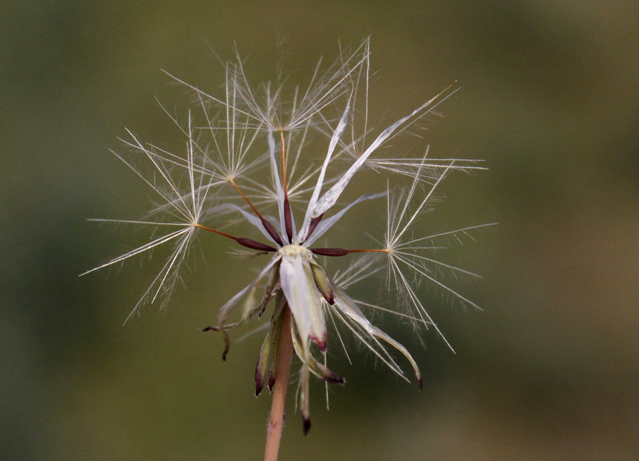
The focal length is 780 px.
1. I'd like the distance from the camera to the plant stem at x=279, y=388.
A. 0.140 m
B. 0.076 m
B
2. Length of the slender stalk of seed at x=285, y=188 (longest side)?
0.011 m.
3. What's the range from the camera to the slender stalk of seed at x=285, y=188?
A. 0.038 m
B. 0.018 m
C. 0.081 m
C
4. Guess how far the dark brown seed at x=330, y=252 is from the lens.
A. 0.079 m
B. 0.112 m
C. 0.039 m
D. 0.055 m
A
